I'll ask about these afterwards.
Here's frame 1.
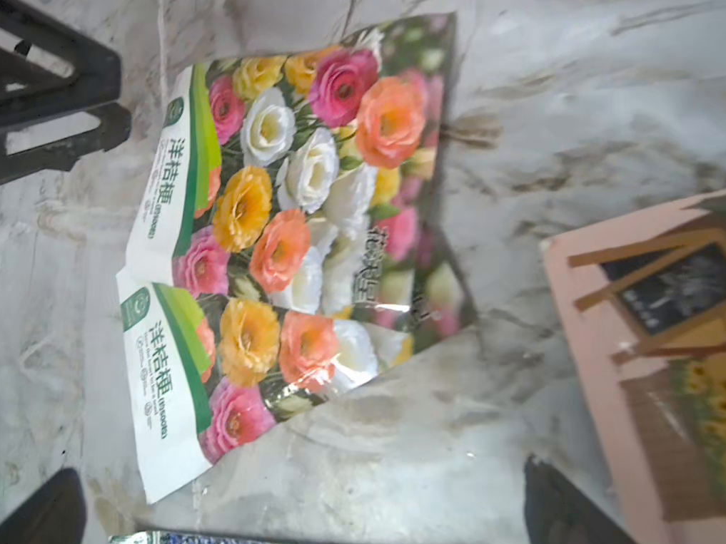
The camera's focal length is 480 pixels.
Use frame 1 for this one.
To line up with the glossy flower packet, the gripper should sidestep left.
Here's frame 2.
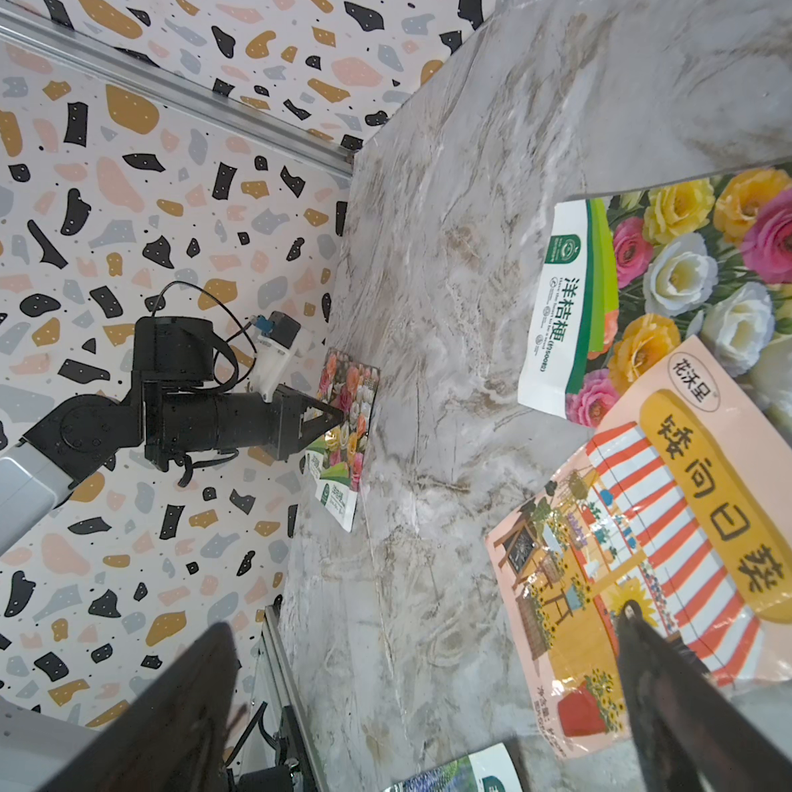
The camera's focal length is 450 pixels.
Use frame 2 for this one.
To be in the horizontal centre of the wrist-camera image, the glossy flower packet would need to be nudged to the left.
